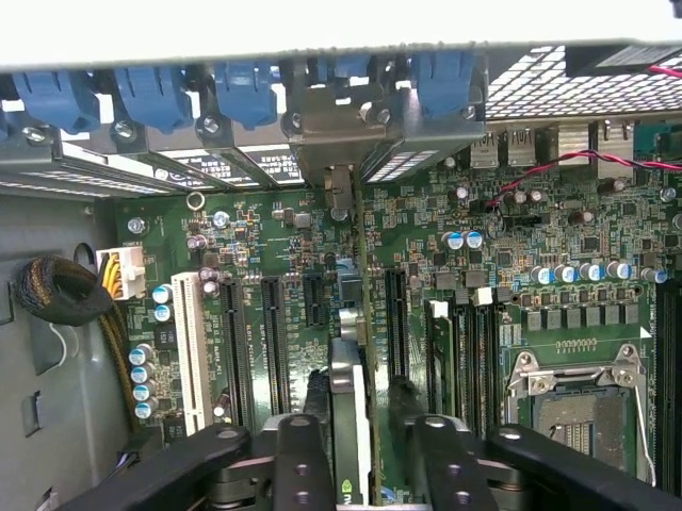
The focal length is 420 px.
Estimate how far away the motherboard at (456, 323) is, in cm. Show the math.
Real size ≈ 27.1 cm
Edges: (131, 351), (656, 307)
Size in the image = √((656 - 131)² + (351 - 307)²) = 527 px
Distance from the camera = focal length × real size / size in the image = 420 × 27.1 / 527 = 21.6 cm
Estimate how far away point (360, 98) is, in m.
0.097
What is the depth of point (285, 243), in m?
0.210
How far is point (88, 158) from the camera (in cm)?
10.8
